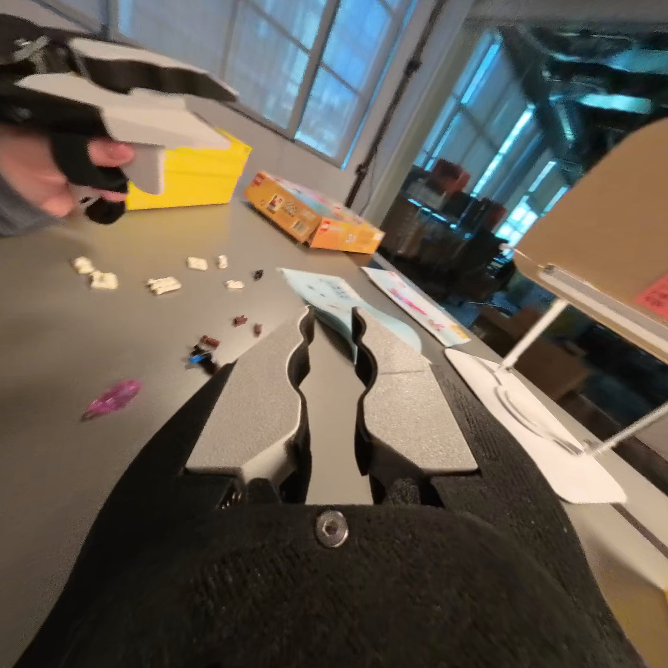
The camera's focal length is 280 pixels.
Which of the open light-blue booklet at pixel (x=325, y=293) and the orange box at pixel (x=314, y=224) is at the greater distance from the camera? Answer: Probably the orange box.
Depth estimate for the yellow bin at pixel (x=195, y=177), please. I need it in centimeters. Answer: Close to 39.4 cm.
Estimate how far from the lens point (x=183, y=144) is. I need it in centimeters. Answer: Maybe 17.2 cm.
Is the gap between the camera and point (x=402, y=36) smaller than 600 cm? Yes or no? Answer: Yes
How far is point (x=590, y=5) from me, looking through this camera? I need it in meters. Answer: Point (x=590, y=5) sits about 2.036 m away.
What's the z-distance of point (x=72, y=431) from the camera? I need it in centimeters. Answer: It's about 13.6 cm away.
